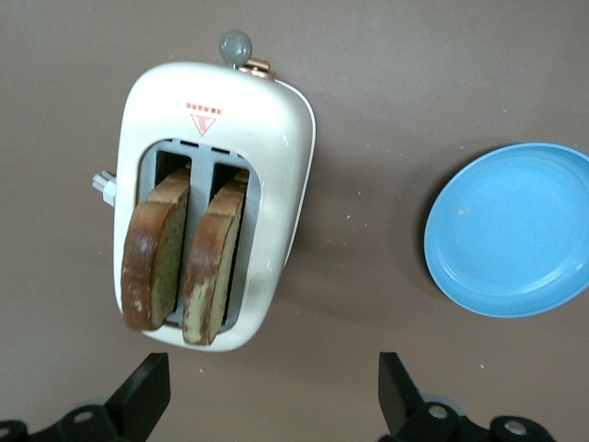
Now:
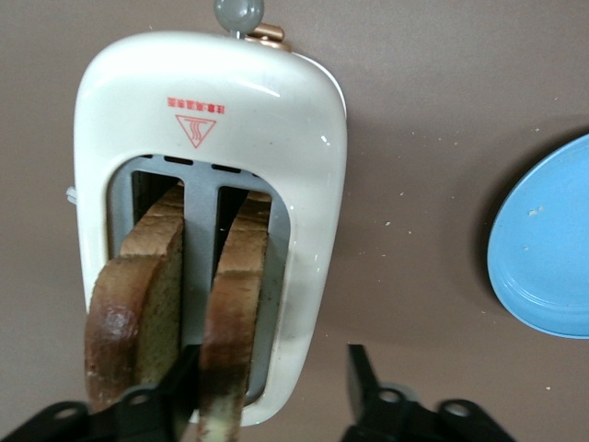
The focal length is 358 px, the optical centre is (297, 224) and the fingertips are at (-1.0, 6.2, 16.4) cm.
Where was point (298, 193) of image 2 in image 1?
[267, 169]
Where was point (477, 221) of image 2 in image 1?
[417, 218]
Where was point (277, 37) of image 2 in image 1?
[264, 68]
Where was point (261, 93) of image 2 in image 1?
[245, 102]
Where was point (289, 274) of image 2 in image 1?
[258, 227]
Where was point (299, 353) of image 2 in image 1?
[264, 291]
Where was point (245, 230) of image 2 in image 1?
[228, 193]
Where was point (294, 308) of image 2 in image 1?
[261, 253]
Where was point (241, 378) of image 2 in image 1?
[212, 274]
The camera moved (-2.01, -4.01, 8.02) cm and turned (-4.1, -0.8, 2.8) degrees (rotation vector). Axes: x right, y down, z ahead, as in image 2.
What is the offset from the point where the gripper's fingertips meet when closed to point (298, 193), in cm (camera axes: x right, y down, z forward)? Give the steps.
In image 1: (267, 169)
Lens distortion: small
Without the rotation = (267, 169) rotated by (4.1, 0.8, -2.8) degrees = (268, 144)
Shift in y = 144 - 193 = -49 px
Pixels from centre = 144 - 224 = -80 px
Depth = (focal length * move down - pixels from centre * move ahead) / shift = (358 * (-4.01) - (-80) * 8.02) / (-49) = (-1435.58 - (-641.6)) / (-49) = -793.98 / (-49) = 16.2 cm
Right of the camera = (x - centre x) * depth / focal length = (298 - 297) * 16.2 / 358 = 0.0 cm
Down from the camera = (y - centre y) * depth / focal length = (193 - 224) * 16.2 / 358 = -1.4 cm
From the fingertips = (right, down, depth) - fingertips = (0.0, -1.4, 16.2) - (-1.0, 6.2, 16.4) = (1.0, -7.6, -0.2) cm
Between the fingers? no
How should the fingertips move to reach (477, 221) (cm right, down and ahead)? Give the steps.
In image 1: (417, 218)
Lens distortion: small
Without the rotation = (417, 218) rotated by (4.1, 0.8, -2.8) degrees = (422, 186)
Shift in x = 422 - 477 = -55 px
Pixels from centre = 422 - 297 = 125 px
Depth = (focal length * move right - pixels from centre * move ahead) / shift = (358 * (-2.01) - 125 * 8.02) / (-55) = (-719.58 - 1002.5) / (-55) = -1722.08 / (-55) = 31.3 cm
Right of the camera = (x - centre x) * depth / focal length = (477 - 297) * 31.3 / 358 = 15.7 cm
Down from the camera = (y - centre y) * depth / focal length = (221 - 224) * 31.3 / 358 = -0.3 cm
From the fingertips = (right, down, depth) - fingertips = (15.7, -0.3, 31.3) - (-1.0, 6.2, 16.4) = (16.7, -6.5, 14.9) cm
Between the fingers? no
